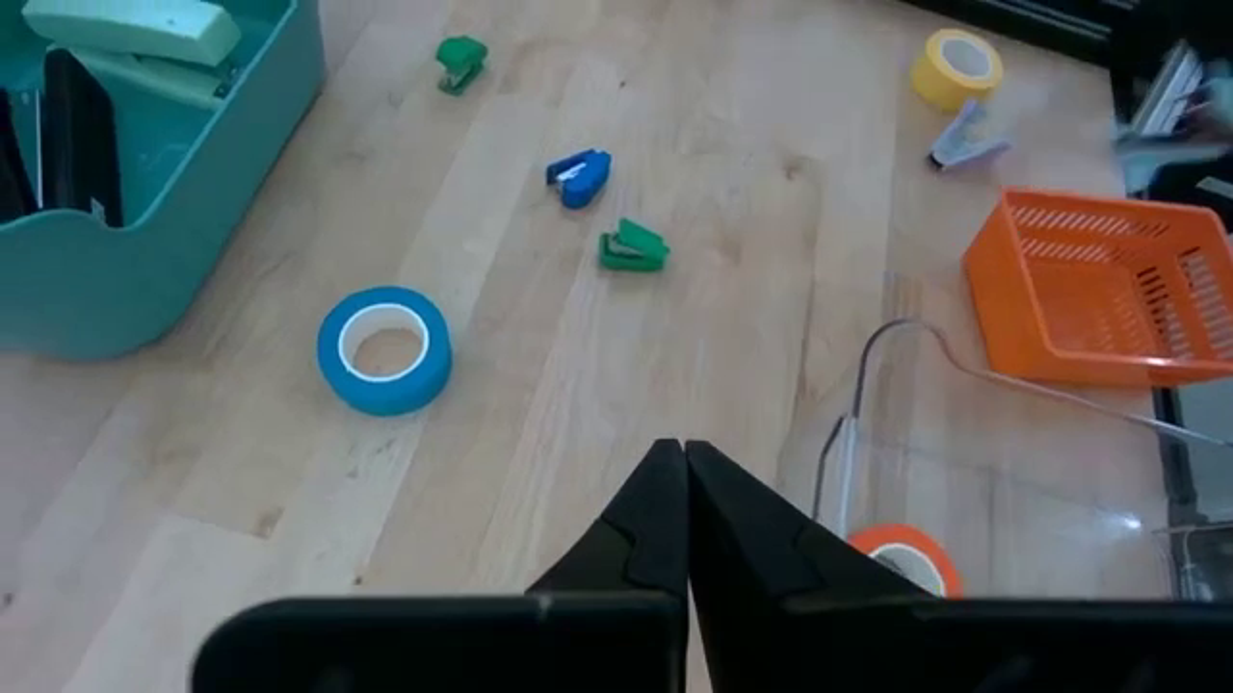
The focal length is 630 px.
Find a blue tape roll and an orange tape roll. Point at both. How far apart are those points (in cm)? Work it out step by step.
Blue tape roll: at (378, 308), depth: about 31.2 cm
Orange tape roll: at (896, 545), depth: about 29.9 cm
Gap across the image: about 27.9 cm
Depth gap = 31.2 - 29.9 = 1.3 cm
Total distance = sqrt(gap across the image^2 + depth gap^2) = sqrt(27.9^2 + 1.3^2) = 27.9 cm
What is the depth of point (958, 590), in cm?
29.2
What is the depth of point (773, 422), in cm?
34.6
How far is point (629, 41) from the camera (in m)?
0.45
